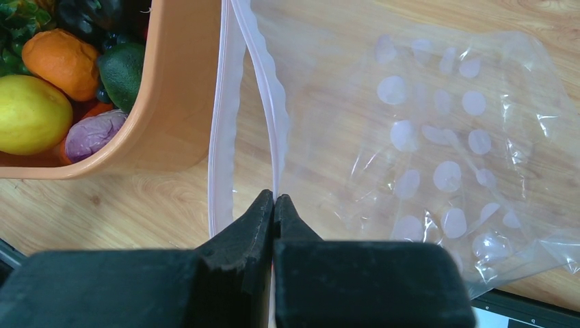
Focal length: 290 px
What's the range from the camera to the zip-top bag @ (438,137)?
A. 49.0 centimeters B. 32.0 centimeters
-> B.
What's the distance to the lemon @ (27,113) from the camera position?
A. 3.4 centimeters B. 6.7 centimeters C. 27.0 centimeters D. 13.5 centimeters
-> C.
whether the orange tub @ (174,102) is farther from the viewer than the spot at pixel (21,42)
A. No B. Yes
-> A.
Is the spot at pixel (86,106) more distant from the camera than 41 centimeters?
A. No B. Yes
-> A.
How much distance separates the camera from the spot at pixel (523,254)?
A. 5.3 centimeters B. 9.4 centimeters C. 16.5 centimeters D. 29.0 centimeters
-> D.
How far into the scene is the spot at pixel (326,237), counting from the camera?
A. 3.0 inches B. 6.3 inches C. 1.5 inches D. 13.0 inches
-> D.
